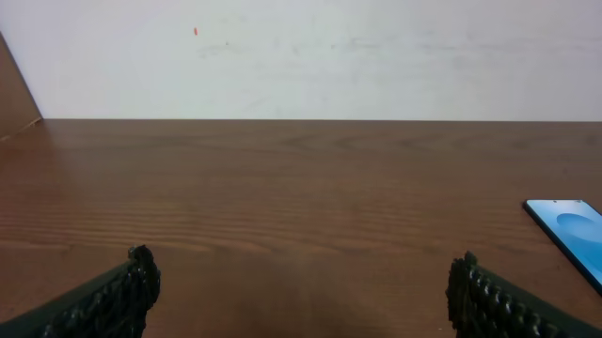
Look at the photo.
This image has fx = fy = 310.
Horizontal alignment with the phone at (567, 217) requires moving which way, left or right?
right
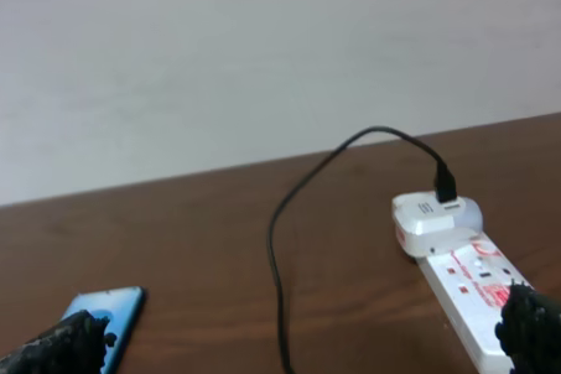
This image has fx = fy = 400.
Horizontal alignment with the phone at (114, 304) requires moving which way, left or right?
left
